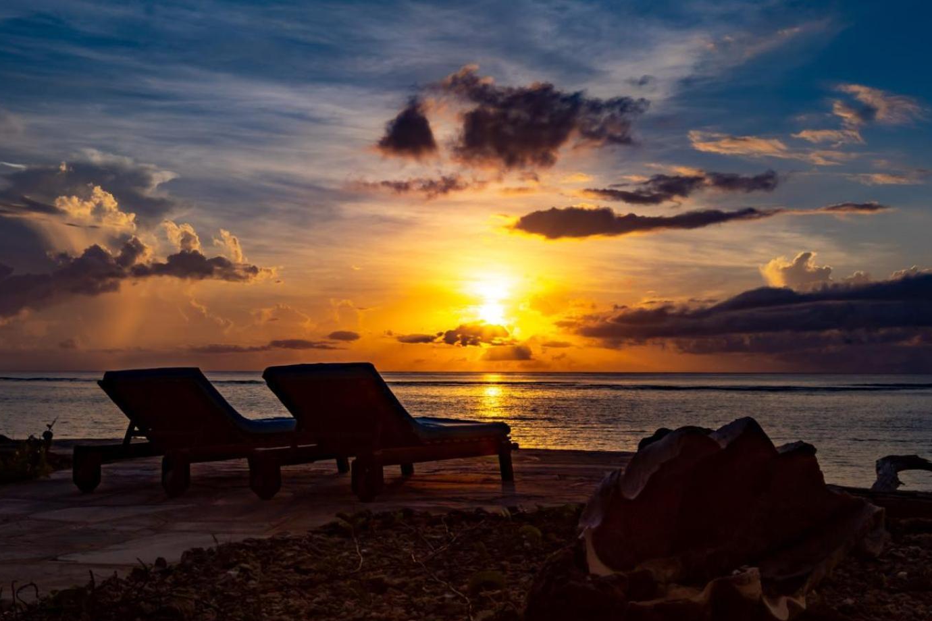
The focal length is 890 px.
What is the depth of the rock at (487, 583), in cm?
416.4
